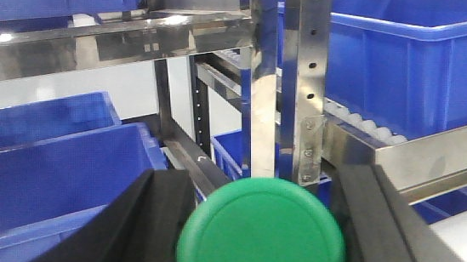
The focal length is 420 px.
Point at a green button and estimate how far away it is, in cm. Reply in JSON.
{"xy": [261, 245], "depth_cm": 8.9}
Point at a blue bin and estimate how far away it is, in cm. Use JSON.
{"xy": [59, 179], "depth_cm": 78.2}
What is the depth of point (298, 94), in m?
0.60
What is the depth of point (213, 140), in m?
1.46
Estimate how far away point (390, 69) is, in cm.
60.2
